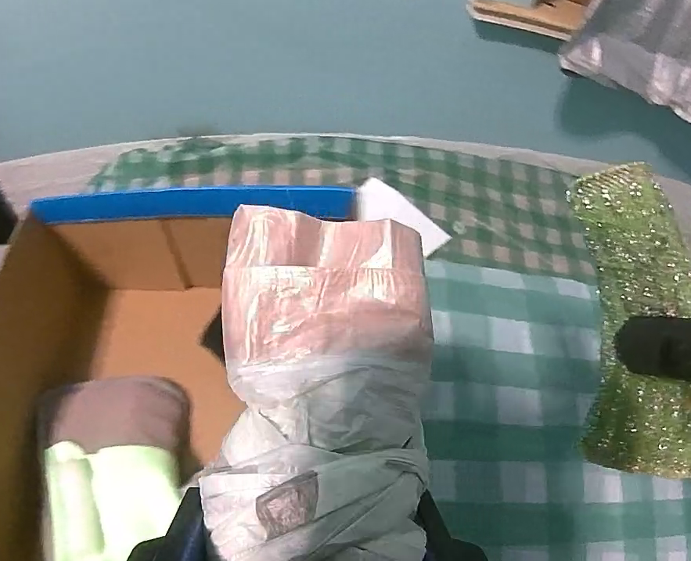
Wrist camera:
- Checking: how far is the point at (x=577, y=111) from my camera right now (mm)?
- 838 mm
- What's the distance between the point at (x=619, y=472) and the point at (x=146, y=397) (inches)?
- 14.0 in
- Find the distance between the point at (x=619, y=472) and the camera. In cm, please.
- 30.7 cm
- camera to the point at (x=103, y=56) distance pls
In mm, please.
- 723 mm
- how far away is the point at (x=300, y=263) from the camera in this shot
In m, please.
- 0.111 m
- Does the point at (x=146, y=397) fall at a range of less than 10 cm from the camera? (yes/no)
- no
